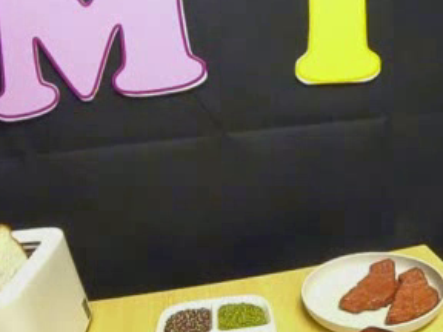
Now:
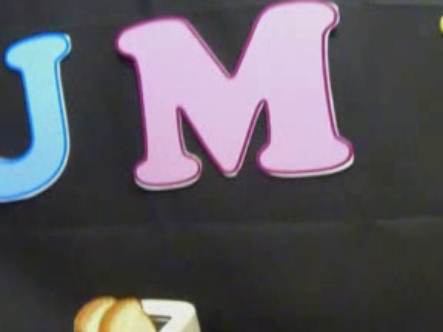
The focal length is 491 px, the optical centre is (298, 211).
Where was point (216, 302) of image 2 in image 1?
[82, 224]
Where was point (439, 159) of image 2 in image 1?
[289, 72]
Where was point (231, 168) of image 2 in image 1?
[87, 92]
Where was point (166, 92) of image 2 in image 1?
[23, 25]
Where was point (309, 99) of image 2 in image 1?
[163, 21]
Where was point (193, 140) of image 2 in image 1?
[49, 69]
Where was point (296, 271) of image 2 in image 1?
[155, 191]
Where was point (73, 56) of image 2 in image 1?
out of view
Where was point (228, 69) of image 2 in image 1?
out of view
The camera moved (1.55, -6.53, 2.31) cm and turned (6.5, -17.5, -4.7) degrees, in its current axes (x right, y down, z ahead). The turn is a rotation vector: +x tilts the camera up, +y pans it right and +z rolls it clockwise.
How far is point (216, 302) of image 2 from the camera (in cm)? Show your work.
Match in image 1: (82, 224)
Lens distortion: too large to triangulate
Depth ≈ 81.9 cm
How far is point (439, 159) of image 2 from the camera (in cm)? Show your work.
Match in image 1: (289, 72)
Lens distortion: too large to triangulate
Depth ≈ 75.7 cm
